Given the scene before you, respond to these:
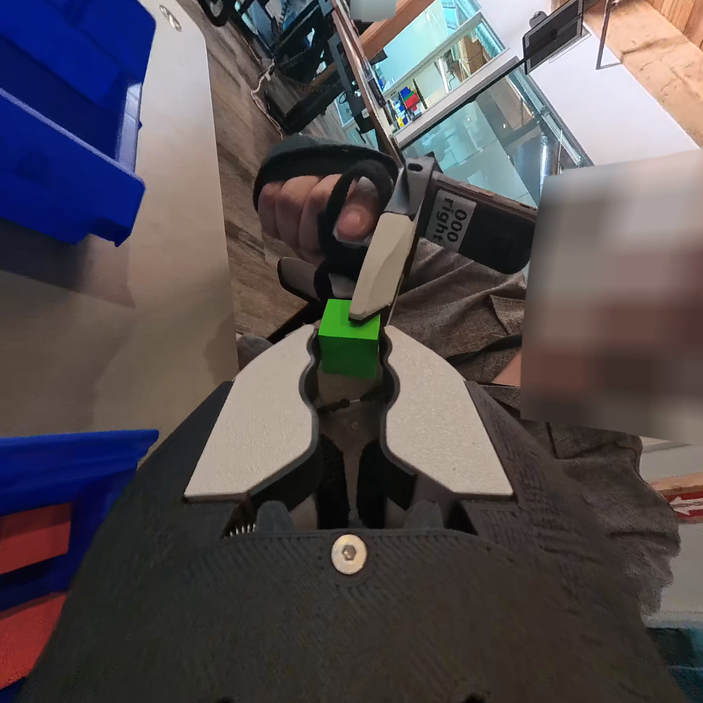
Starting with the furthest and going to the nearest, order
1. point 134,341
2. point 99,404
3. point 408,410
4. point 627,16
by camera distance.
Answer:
point 627,16, point 134,341, point 99,404, point 408,410

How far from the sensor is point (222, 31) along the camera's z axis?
2378 millimetres

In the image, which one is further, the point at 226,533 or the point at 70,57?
the point at 70,57

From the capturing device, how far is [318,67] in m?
3.012

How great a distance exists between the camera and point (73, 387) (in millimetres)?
203

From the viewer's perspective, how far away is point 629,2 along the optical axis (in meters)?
2.983

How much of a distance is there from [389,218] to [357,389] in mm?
304

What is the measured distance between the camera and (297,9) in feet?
10.387

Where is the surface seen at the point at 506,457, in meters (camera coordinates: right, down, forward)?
(0.037, 0.025, 0.070)

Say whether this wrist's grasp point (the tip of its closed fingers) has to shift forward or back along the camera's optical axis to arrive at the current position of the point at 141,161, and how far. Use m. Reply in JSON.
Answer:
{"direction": "forward", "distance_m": 0.180}

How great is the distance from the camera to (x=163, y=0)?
48.2 cm

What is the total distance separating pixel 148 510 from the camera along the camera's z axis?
0.196 feet

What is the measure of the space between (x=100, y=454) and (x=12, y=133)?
0.175m

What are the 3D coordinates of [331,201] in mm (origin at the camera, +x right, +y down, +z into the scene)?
(-10, -78, 153)

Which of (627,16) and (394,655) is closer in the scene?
(394,655)

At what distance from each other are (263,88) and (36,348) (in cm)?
348.4

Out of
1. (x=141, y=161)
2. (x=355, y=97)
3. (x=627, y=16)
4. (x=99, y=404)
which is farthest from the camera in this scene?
(x=627, y=16)

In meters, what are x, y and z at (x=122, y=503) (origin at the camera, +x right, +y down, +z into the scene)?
(-0.047, 0.031, 0.061)

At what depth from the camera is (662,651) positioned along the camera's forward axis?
262.3 cm

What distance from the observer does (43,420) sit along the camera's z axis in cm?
18.5

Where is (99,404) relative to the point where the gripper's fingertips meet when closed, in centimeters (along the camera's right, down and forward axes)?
(-18.0, 4.8, 6.8)

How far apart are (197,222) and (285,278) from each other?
0.178 metres

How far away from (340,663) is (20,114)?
0.254 metres

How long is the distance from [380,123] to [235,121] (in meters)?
1.004

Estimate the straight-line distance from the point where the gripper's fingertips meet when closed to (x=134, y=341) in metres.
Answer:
0.210

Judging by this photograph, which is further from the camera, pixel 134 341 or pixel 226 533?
pixel 134 341

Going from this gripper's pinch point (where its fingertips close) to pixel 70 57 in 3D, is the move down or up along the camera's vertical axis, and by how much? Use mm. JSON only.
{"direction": "up", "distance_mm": 257}
